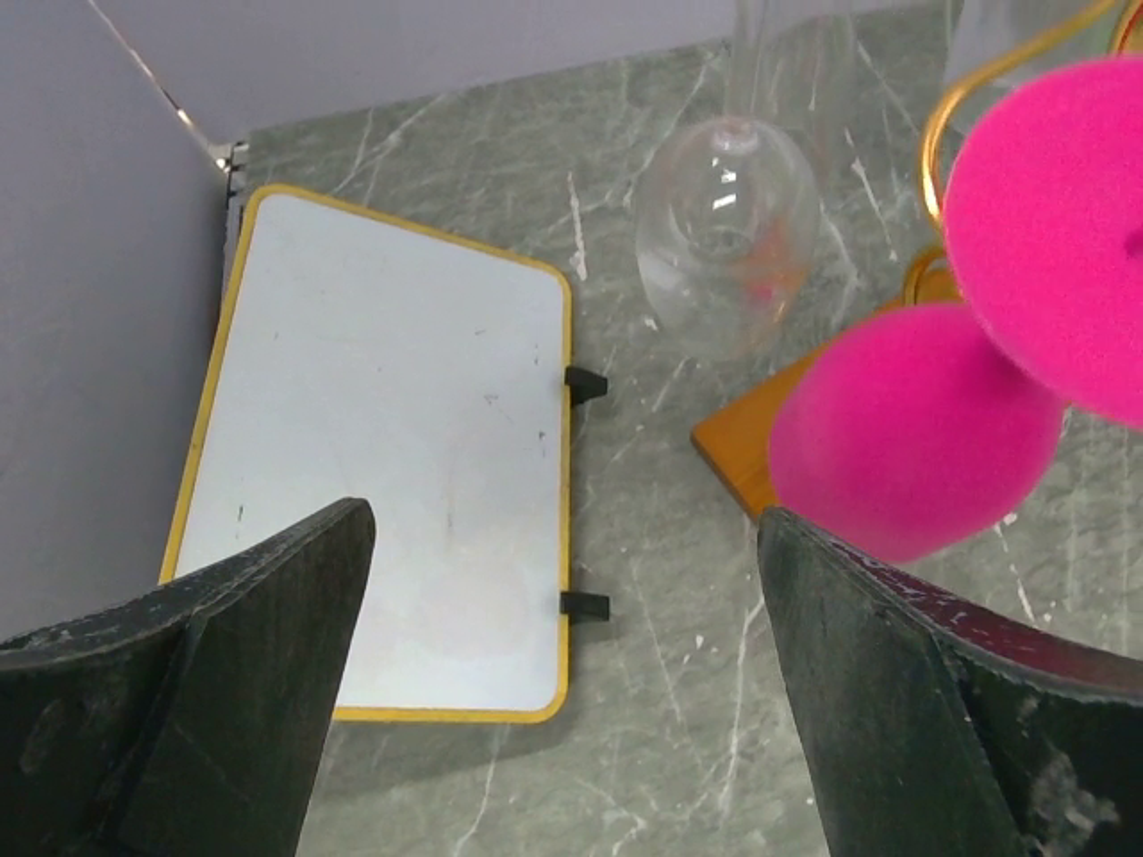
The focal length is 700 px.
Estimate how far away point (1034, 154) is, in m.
0.13
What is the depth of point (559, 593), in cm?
40.1
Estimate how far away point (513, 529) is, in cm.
41.0
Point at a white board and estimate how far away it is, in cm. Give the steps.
Location: (390, 357)
Endpoints: (344, 719), (452, 240)
Size in the image = √((452 - 344)² + (719 - 240)²) = 491 px
Real size ≈ 29.5 cm
Depth = focal length × real size / size in the image = 700 × 29.5 / 491 = 42.1 cm
